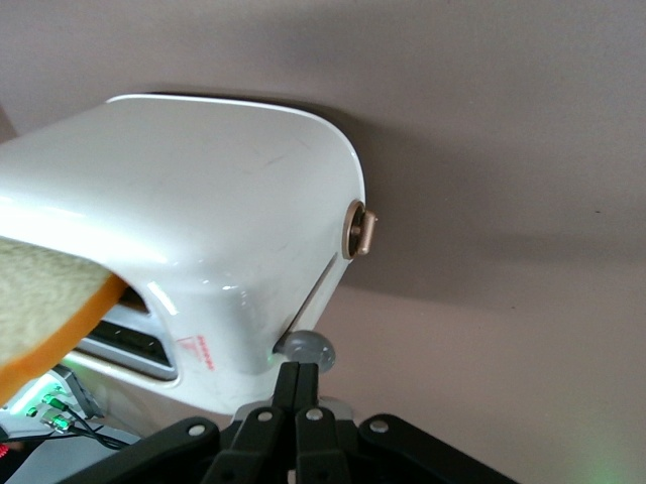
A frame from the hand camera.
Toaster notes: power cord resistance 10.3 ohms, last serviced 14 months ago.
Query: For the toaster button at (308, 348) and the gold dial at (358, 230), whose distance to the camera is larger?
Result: The gold dial
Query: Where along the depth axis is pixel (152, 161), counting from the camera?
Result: 7.6 inches
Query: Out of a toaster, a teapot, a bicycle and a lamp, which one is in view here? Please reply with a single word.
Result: Toaster
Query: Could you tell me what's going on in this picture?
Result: A glossy white toaster sits on a plain greyish-brown surface, with what looks like a slice of bread with an orange-brown crust by its slots. A black gripper reaches in from the bottom edge, close to the toaster's lever. Some cables and green lights show in the lower left corner.
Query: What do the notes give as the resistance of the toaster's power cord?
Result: The notes give the power cord resistance as 10.3 ohms.
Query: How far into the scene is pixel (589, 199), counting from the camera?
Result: 9.2 inches
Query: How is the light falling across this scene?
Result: The light is fairly dim and uneven, with bright reflections on the shiny white casing and soft shadows on the surface behind it.
